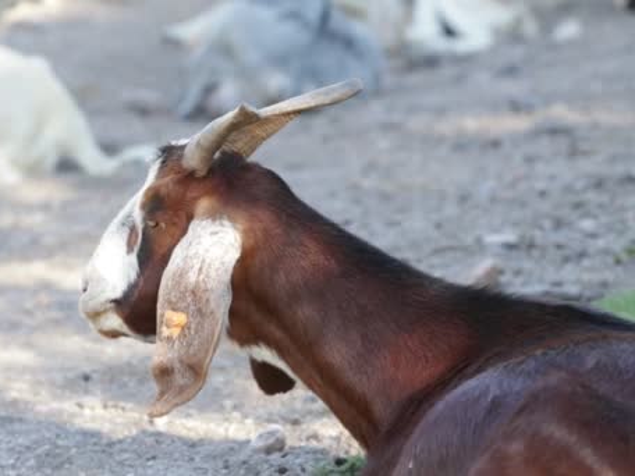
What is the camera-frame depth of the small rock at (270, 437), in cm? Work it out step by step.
Edges: (248, 443), (286, 443)
Actual size parallel to the image plane ~ 10.9 cm
Size in the image = 286 - 248 = 38 px
Focal length ~ 3100 px
Distance from the camera = focal length * actual size / size in the image = 3100 * 10.9 / 38 = 889.2 cm
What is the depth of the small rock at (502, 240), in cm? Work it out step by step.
Edges: (480, 239), (519, 239)
Actual size parallel to the image plane ~ 16.9 cm
Size in the image = 519 - 480 = 39 px
Distance from the camera = focal length * actual size / size in the image = 3100 * 16.9 / 39 = 1343.3 cm
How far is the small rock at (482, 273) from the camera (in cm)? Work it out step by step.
Edges: (469, 274), (501, 274)
Actual size parallel to the image plane ~ 12.3 cm
Size in the image = 501 - 469 = 32 px
Distance from the camera = focal length * actual size / size in the image = 3100 * 12.3 / 32 = 1191.6 cm
